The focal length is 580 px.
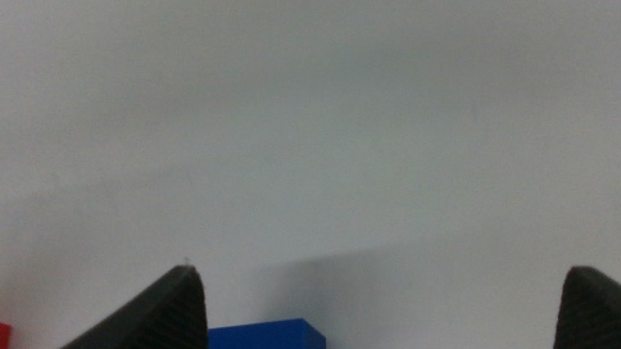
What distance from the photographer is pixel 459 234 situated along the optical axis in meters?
0.35

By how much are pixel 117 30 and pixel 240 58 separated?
126 mm

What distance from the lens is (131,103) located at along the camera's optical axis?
464 mm

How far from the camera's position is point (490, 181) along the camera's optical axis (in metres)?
0.36

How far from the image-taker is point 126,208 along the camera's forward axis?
0.42 meters

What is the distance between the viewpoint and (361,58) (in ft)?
1.42

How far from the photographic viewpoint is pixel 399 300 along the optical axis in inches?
13.35

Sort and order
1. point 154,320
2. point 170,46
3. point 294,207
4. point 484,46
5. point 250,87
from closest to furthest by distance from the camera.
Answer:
point 154,320, point 294,207, point 484,46, point 250,87, point 170,46

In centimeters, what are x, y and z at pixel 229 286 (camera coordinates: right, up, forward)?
(-5.1, -7.0, 36.9)

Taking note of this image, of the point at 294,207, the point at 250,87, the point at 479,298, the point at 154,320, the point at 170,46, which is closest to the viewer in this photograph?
the point at 154,320

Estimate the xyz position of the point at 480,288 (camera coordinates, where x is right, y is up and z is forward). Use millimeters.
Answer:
(98, -65, 331)

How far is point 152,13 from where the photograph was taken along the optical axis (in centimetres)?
50.9

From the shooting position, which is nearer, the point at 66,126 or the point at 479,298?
the point at 479,298

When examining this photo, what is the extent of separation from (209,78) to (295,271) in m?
0.18

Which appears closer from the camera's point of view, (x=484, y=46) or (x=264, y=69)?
(x=484, y=46)

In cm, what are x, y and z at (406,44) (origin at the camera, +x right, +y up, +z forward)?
(7.1, 9.7, 42.8)

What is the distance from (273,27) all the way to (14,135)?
223mm

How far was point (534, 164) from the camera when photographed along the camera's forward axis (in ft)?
1.18

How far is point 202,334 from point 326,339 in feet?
0.76

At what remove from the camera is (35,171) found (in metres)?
0.45

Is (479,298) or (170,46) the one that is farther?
(170,46)

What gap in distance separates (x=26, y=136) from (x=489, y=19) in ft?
1.22

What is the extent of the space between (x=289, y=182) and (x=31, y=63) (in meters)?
0.28
